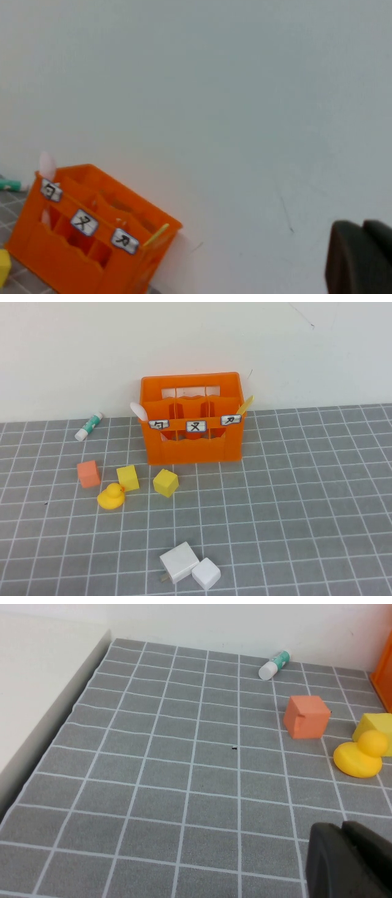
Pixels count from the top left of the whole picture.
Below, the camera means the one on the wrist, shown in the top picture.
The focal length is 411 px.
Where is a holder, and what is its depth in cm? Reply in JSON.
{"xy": [82, 239], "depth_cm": 57.4}
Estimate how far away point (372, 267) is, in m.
0.09
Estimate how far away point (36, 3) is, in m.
0.71
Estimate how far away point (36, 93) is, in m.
0.73
